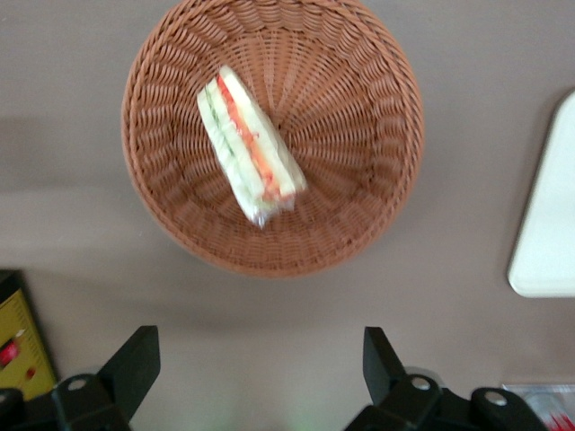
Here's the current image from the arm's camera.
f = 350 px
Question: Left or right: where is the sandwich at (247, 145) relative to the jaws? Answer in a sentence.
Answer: The sandwich at (247, 145) lies to the gripper's left.

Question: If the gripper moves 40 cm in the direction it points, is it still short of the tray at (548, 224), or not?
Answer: no

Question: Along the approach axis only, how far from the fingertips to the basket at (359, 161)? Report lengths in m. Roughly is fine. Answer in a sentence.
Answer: Depth-wise, along the approach, the basket at (359, 161) lies in front of the fingers by 0.24 m.

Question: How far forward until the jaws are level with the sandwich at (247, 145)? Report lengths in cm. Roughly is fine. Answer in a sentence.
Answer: Projected onto the approach axis, the distance from the fingertips to the sandwich at (247, 145) comes to 15 cm.

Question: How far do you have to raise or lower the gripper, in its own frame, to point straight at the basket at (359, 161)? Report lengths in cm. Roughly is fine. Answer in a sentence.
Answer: For the arm to point straight at the basket at (359, 161), its up/down shift in the gripper frame is 8 cm up.

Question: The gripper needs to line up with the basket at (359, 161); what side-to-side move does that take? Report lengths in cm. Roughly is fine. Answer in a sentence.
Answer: The arm's lateral step to align the jaws with the basket at (359, 161) is 9 cm to the right.

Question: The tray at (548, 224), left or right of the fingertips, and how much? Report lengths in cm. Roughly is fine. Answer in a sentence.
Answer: The left/right gap between the gripper fingers and the tray at (548, 224) measures 33 cm to the right.

